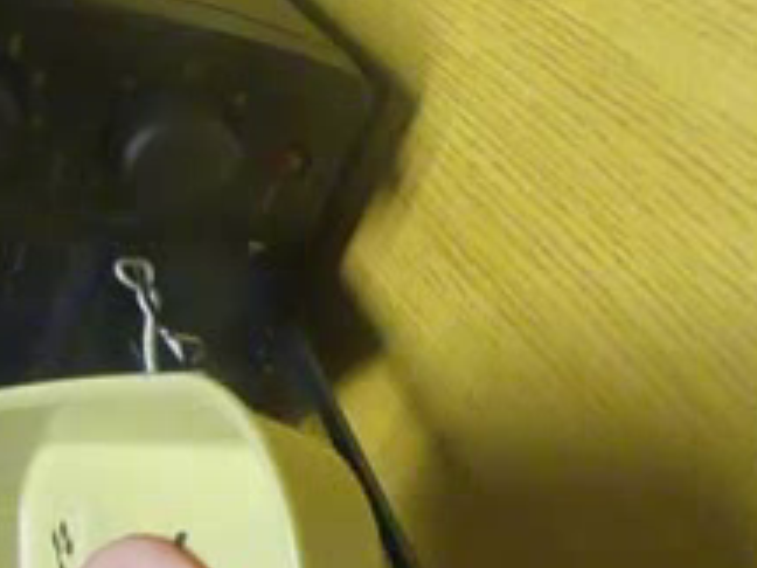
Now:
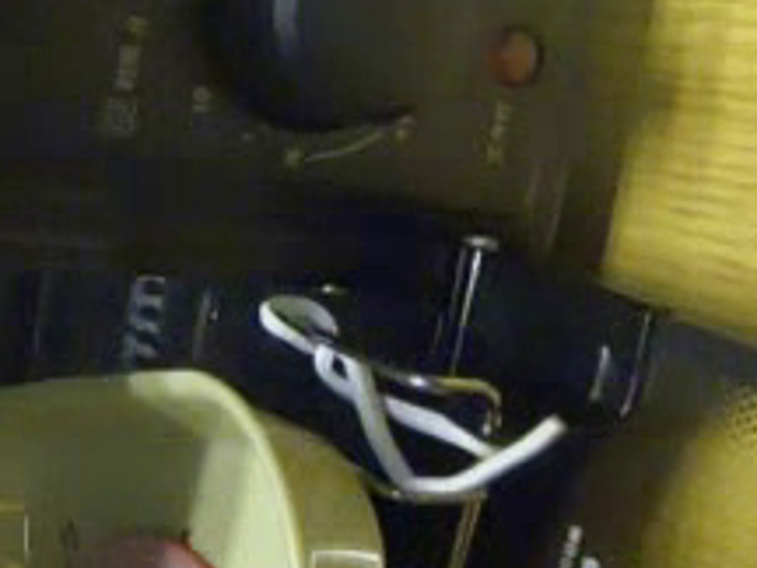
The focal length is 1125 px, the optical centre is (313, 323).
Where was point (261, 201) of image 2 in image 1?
[120, 214]
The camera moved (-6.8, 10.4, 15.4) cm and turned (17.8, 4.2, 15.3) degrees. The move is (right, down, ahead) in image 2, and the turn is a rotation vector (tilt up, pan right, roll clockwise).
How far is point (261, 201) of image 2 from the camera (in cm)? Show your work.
Match in image 1: (120, 214)
Lens distortion: too large to triangulate
Depth ≈ 16.5 cm
